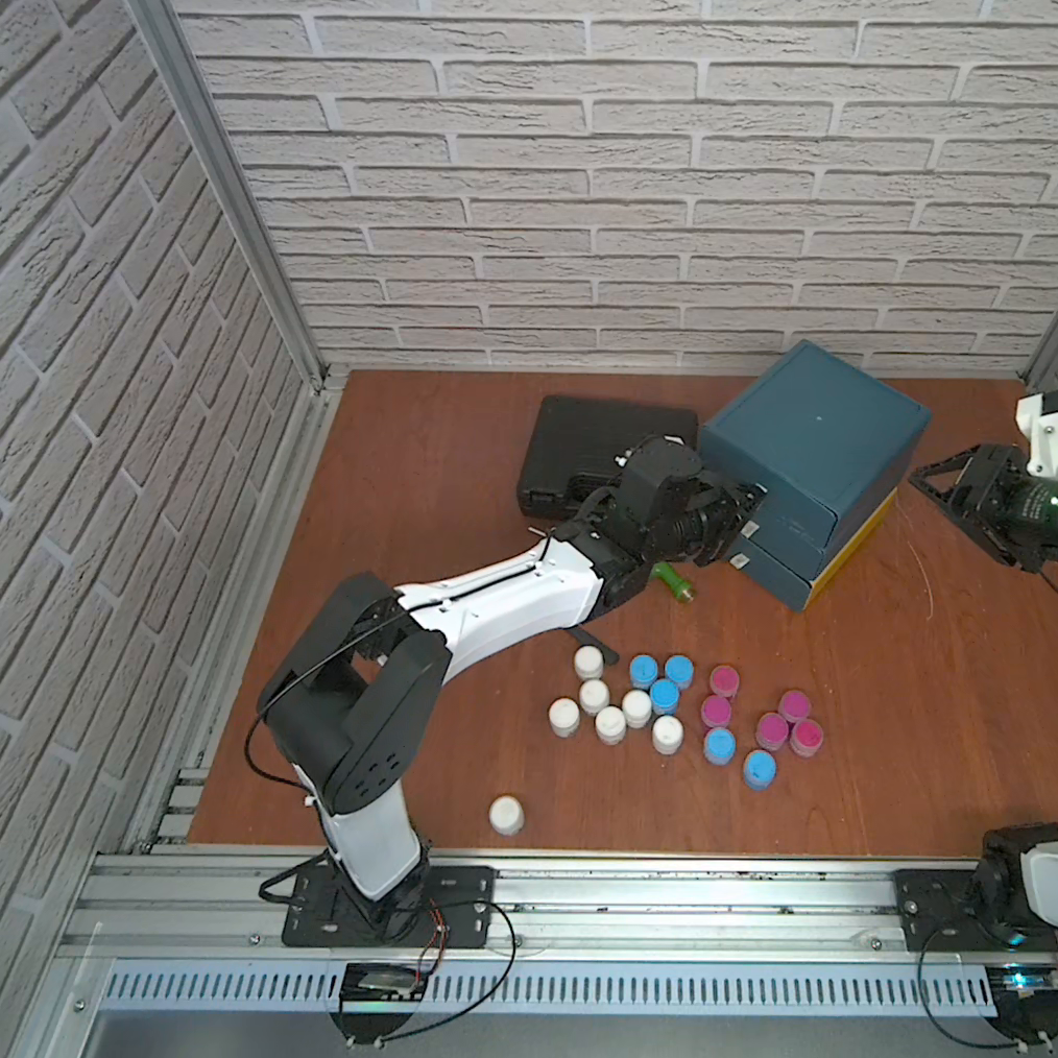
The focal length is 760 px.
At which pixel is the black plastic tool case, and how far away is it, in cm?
(558, 435), 108.8 cm
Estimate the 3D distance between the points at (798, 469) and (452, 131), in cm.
60.1
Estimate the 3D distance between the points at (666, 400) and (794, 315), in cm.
23.9
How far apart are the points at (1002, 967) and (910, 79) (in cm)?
96.2
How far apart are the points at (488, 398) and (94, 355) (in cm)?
54.3
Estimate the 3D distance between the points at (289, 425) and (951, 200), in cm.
104.4
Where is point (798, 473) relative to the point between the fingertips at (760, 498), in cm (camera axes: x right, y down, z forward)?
4.0, -2.9, -1.8
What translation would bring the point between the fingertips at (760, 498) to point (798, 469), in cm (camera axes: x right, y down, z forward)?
4.2, -3.3, -0.8
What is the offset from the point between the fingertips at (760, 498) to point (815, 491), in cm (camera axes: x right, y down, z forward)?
5.2, -1.0, -4.2
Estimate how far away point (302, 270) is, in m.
1.123
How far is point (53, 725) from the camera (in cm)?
71.7
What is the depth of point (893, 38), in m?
0.868
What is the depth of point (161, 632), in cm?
88.2
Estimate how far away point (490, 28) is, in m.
0.858
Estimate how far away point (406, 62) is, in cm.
88.1
